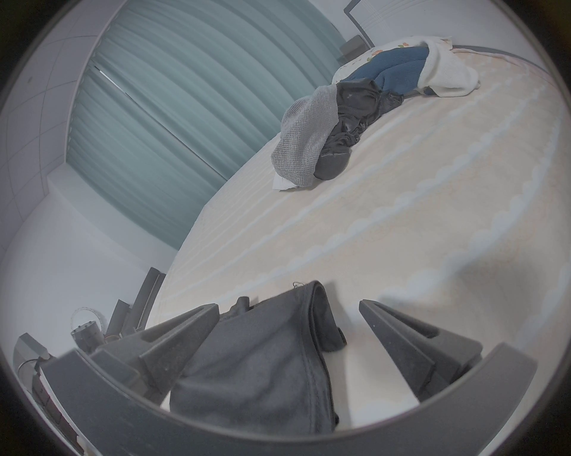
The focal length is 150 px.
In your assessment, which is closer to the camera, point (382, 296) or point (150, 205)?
point (382, 296)

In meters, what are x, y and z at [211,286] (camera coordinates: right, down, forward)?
(-0.164, 0.128, 0.309)

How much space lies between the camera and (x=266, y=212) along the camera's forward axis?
322 millimetres

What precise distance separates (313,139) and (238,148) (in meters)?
1.335

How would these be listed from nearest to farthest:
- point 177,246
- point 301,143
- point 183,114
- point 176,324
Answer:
point 176,324 < point 301,143 < point 183,114 < point 177,246

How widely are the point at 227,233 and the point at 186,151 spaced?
1.393m

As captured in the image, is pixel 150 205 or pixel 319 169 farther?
pixel 150 205

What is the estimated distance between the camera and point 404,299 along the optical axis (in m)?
0.088

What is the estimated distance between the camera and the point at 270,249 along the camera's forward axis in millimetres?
237

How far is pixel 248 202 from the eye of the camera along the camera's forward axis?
0.454 meters

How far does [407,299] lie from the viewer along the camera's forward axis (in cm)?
8.7

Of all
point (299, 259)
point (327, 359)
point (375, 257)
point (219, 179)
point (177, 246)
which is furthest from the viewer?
point (177, 246)

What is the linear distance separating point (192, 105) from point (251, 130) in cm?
59.5

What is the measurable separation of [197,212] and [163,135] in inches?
38.01

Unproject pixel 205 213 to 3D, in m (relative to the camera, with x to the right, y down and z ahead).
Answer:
(-0.572, -0.108, 1.039)

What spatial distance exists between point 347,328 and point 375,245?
0.246 feet

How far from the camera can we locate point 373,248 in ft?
0.422

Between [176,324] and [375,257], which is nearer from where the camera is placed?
[176,324]

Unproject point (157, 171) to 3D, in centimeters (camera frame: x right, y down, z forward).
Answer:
(-141.1, -62.8, 134.1)

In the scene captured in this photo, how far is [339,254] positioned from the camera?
15.0 cm

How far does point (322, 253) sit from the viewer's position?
16.6 cm

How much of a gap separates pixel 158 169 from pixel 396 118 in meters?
1.996

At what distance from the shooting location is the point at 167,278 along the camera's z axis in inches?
30.55
